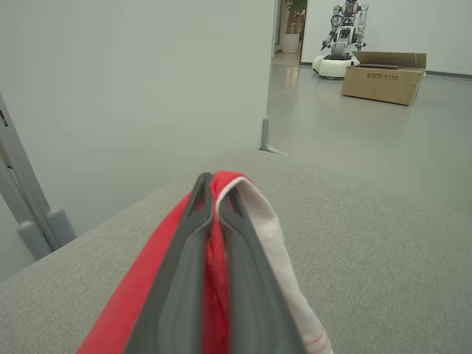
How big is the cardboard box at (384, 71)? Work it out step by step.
Physical size ≈ 42.9 cm
Edges: (380, 100), (388, 52)
Apparent size = √((388 - 380)² + (100 - 52)²) = 49 px
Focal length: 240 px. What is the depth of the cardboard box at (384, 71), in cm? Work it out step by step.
Depth = focal length × physical size / apparent size = 240 × 42.9 / 49 = 210.1 cm
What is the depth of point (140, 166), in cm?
77.2
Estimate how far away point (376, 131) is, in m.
1.640
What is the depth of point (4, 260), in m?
0.563
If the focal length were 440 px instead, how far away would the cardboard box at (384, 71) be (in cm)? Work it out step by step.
Depth = focal length × physical size / apparent size = 440 × 42.9 / 49 = 385.2 cm
